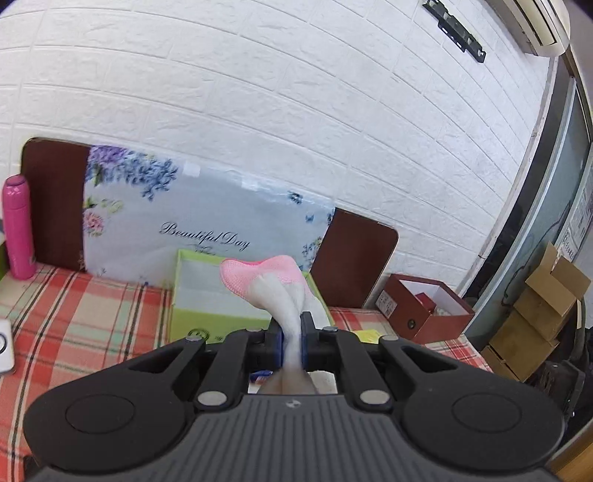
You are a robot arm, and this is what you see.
depth reading for the surface at <278, 119>:
17.8 inches.
depth order the surface at <118, 393> vs the surface at <355, 275> - farther:
The surface at <355, 275>.
the surface at <112, 286> distance from viewpoint:
17.6 inches.
the surface at <500, 317> vs the surface at <413, 264> closest:
The surface at <413, 264>.
the surface at <355, 275> to the surface at <118, 393> dist:
25.6 inches.
the surface at <407, 474> depth (from camera):
1.4 inches.
